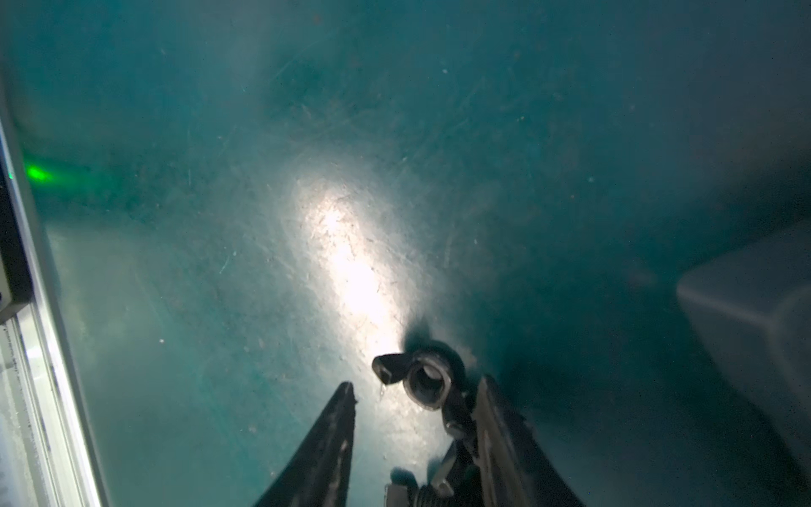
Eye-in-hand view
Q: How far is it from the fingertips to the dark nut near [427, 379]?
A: The dark nut near [427, 379] is 17 mm away.
